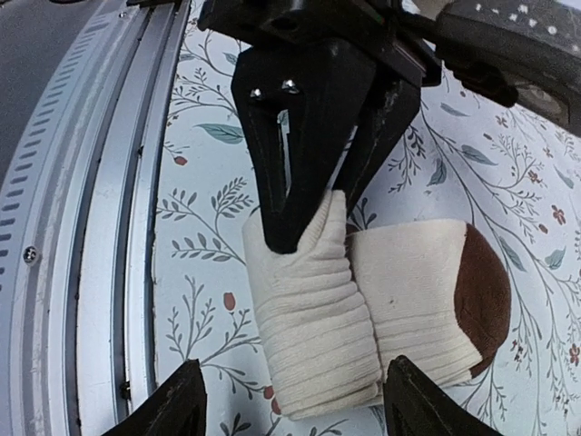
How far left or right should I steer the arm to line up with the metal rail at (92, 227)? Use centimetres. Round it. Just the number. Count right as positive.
-11
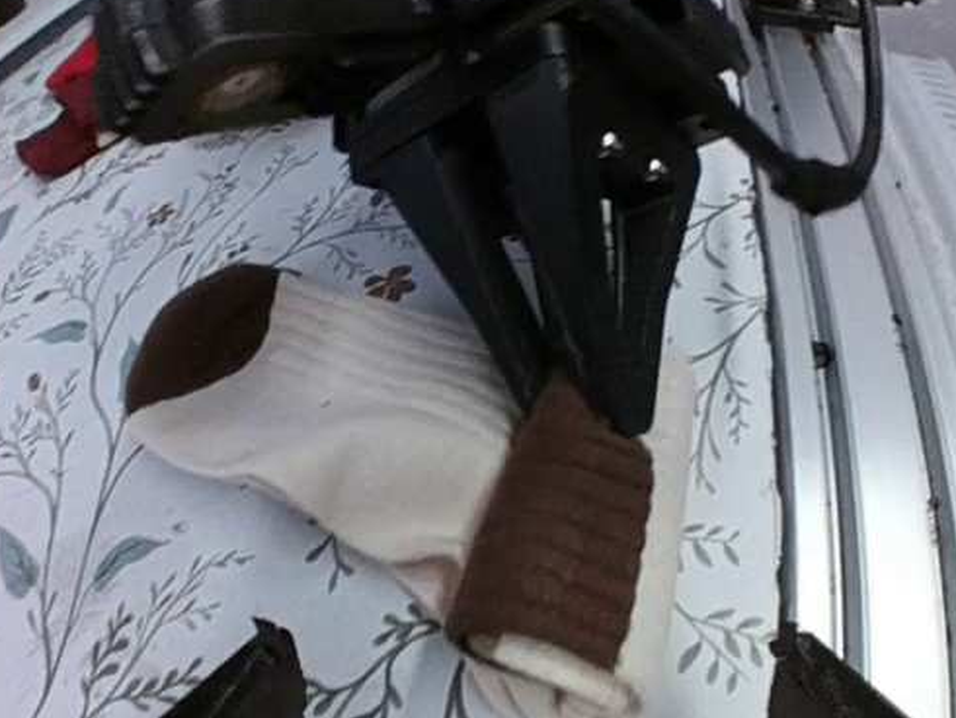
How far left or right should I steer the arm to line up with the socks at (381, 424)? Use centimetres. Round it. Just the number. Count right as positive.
-4
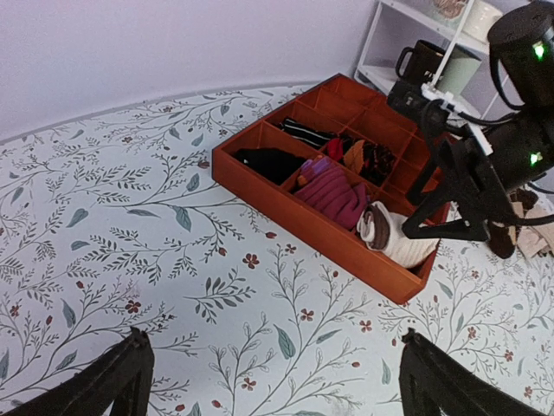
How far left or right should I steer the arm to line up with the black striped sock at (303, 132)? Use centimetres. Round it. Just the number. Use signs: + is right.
+4
